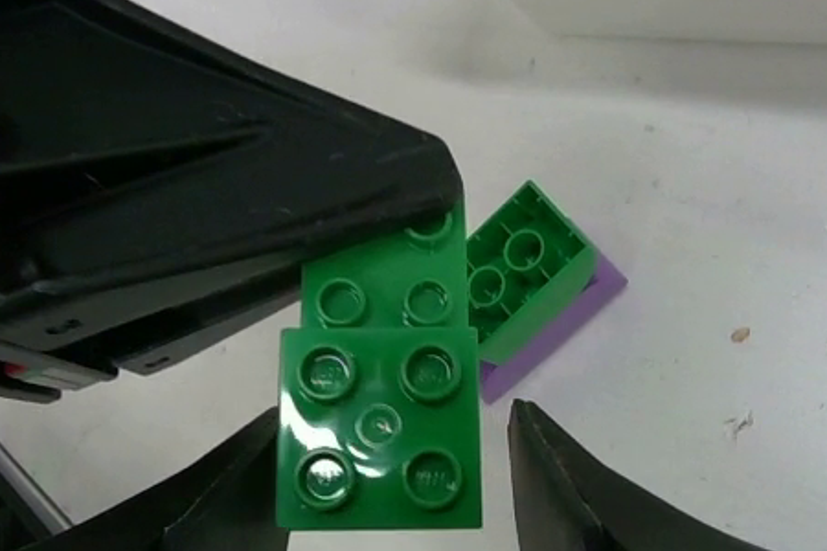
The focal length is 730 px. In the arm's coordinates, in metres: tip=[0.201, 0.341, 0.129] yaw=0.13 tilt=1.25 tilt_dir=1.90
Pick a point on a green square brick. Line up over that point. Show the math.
Green square brick: at (377, 439)
Where the gripper would land: (402, 420)
Error right in the image ≈ 0.010 m (measured parallel to the ground, though from here the point appears left of the landing spot)
Error up in the image ≈ -0.008 m
Image right, in the arm's axes = (cos(yaw), sin(yaw)) = (cos(0.13), sin(0.13)) = (0.992, 0.130)
Image up, in the arm's axes = (-sin(yaw), cos(yaw)) = (-0.130, 0.992)
Move = error right · image right + error up · image up = 0.010 · (0.992, 0.130) + (-0.008) · (-0.130, 0.992) = (0.011, -0.007) m
Goal = tip + move = (0.201, 0.341) + (0.011, -0.007) = (0.212, 0.334) m
Distance to move = √(0.011² + (-0.007)²) = 0.013 m
Lined up to begin with (within 0.02 m)? 0.013 < 0.02, so yes
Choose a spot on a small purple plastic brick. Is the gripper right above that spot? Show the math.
Small purple plastic brick: at (500, 377)
Where the gripper would land: (402, 420)
Error right in the image ≈ -0.023 m (measured parallel to the ground, though from here the point appears right of the landing spot)
Error up in the image ≈ 0.033 m
Image right, in the arm's axes = (cos(yaw), sin(yaw)) = (cos(0.13), sin(0.13)) = (0.992, 0.130)
Image up, in the arm's axes = (-sin(yaw), cos(yaw)) = (-0.130, 0.992)
Move = error right · image right + error up · image up = -0.023 · (0.992, 0.130) + 0.033 · (-0.130, 0.992) = (-0.027, 0.030) m
Goal = tip + move = (0.201, 0.341) + (-0.027, 0.030) = (0.174, 0.371) m
Distance to move = √((-0.027)² + 0.030²) = 0.040 m
Lined up (within 0.02 m)? 0.040 ≥ 0.02, so no
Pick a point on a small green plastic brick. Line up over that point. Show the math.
Small green plastic brick: at (532, 261)
Where the gripper would land: (402, 420)
Error right in the image ≈ 0.002 m
Error up in the image ≈ 0.061 m
Image right, in the arm's axes = (cos(yaw), sin(yaw)) = (cos(0.13), sin(0.13)) = (0.992, 0.130)
Image up, in the arm's axes = (-sin(yaw), cos(yaw)) = (-0.130, 0.992)
Move = error right · image right + error up · image up = 0.002 · (0.992, 0.130) + 0.061 · (-0.130, 0.992) = (-0.006, 0.061) m
Goal = tip + move = (0.201, 0.341) + (-0.006, 0.061) = (0.195, 0.402) m
Distance to move = √((-0.006)² + 0.061²) = 0.061 m
Lined up to begin with (within 0.02 m)? 0.061 ≥ 0.02, so no
